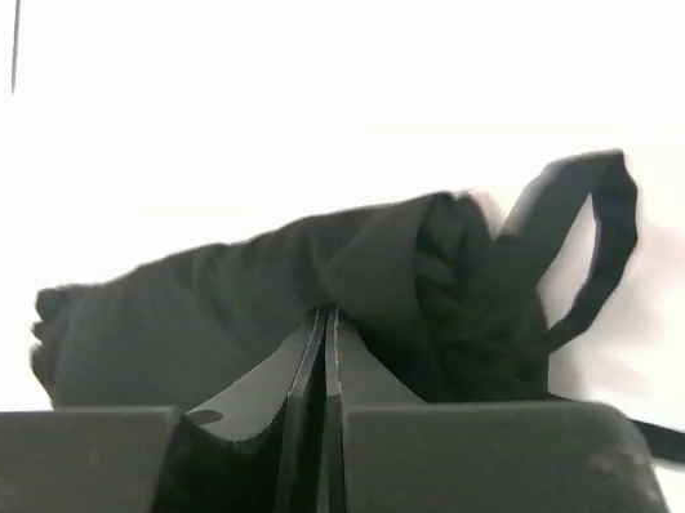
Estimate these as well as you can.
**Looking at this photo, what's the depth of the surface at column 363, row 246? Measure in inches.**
Approximately 5.7 inches.

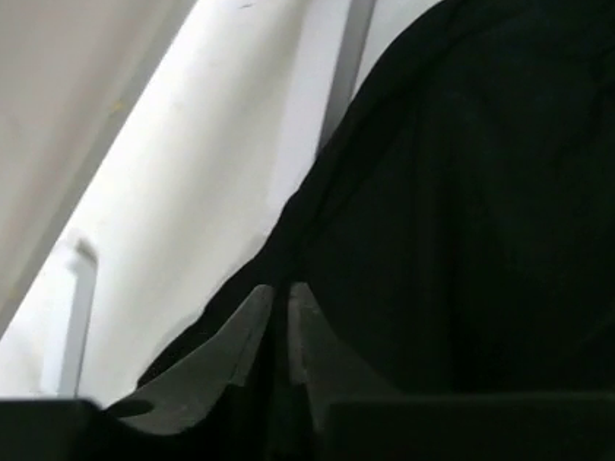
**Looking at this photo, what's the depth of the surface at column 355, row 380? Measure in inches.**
Approximately 3.3 inches.

